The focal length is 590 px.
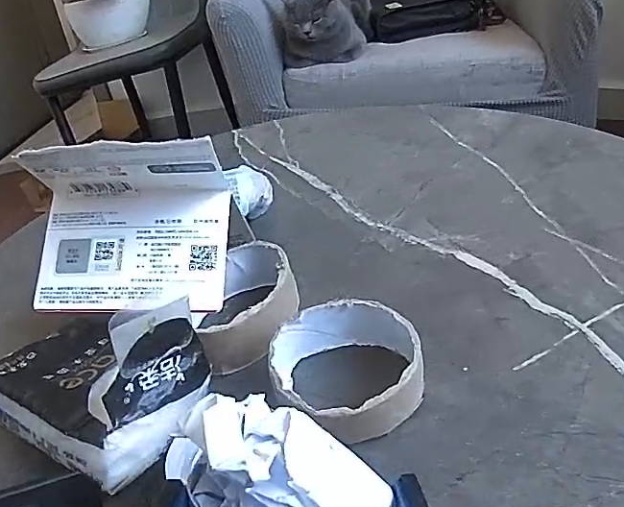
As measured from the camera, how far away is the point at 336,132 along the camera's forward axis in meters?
0.379

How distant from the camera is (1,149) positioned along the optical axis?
235.6cm

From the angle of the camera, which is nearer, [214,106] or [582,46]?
[582,46]

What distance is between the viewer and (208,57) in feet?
5.283

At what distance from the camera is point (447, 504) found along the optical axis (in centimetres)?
15.1

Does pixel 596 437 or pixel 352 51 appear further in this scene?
pixel 352 51

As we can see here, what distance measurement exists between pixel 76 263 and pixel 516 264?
0.176 metres

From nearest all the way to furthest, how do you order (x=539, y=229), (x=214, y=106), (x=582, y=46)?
(x=539, y=229), (x=582, y=46), (x=214, y=106)

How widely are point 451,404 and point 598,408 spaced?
0.049m

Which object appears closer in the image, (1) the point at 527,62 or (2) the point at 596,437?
(2) the point at 596,437

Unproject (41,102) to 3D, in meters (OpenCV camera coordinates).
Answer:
(-1.279, -0.764, 2.570)

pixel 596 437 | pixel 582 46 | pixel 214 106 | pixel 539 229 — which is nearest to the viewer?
pixel 596 437

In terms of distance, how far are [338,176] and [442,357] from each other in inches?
5.95

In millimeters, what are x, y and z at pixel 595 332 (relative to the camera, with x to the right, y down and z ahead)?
(103, 26, 195)

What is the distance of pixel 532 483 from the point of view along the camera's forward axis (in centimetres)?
15.1

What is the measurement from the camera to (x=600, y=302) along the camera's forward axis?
0.207 m

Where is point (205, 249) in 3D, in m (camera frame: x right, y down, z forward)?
(-0.040, -0.002, 0.219)

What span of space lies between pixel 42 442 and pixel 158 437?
4.0cm

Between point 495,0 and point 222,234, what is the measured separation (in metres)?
1.151

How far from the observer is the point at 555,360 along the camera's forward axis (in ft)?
0.618

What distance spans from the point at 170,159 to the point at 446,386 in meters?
0.121

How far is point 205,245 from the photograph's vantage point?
0.220 m

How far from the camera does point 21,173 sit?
6.904 feet
